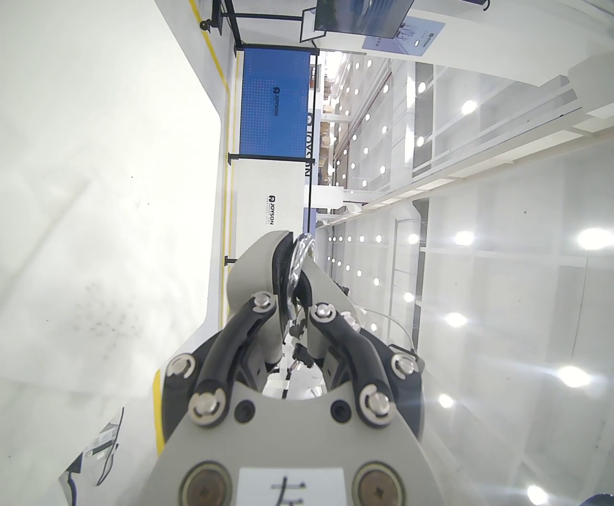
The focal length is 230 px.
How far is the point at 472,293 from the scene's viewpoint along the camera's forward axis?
270.71 inches

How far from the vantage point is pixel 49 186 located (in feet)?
0.635

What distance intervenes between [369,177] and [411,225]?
3.516m

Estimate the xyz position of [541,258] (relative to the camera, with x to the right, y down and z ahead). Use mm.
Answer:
(6146, 130, 5406)

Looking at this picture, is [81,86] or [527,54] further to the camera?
[527,54]

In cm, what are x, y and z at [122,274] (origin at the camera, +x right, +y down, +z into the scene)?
(-24.1, 2.9, 30.4)

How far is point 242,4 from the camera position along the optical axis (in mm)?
2361

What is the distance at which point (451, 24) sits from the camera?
2270 millimetres

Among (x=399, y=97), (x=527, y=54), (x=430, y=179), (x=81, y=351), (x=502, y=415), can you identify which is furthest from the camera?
(x=399, y=97)

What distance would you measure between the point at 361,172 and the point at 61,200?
12548 millimetres

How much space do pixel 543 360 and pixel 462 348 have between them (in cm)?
204.0

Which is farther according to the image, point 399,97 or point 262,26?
point 399,97

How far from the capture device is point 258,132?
3.005m

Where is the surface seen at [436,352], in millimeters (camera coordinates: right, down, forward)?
(4582, 3297, 7459)

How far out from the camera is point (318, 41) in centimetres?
270.2

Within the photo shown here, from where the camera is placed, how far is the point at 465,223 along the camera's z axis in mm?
7323

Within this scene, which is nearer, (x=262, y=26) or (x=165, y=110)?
(x=165, y=110)

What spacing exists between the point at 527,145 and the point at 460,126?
296.4 cm

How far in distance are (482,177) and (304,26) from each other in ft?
24.060

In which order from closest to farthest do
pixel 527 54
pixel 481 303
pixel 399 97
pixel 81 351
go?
pixel 81 351, pixel 527 54, pixel 481 303, pixel 399 97

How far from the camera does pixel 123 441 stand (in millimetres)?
1300

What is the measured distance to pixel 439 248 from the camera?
8067 mm

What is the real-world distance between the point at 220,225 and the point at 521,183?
305.63 inches
